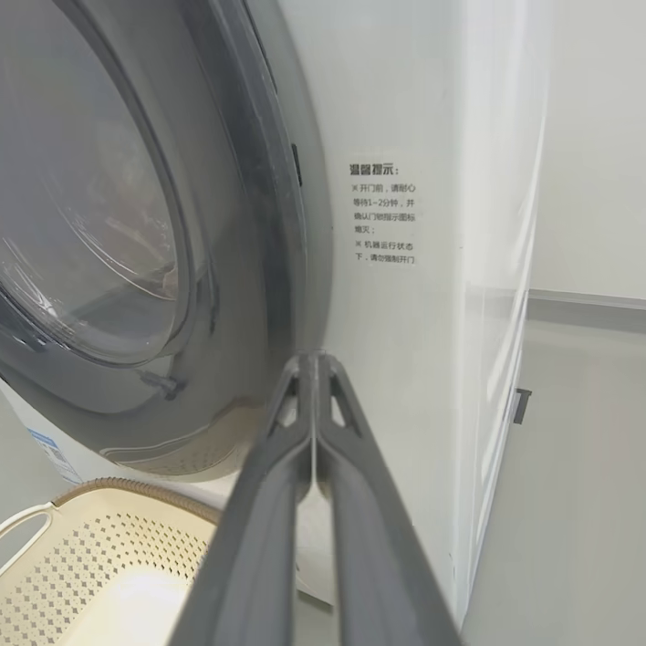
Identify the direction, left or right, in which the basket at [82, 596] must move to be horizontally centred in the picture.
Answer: right
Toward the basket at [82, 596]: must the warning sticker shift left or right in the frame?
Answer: left
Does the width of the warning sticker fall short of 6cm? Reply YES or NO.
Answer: YES
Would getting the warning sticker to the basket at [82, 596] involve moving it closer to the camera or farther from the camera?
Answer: farther
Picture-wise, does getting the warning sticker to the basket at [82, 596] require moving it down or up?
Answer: down
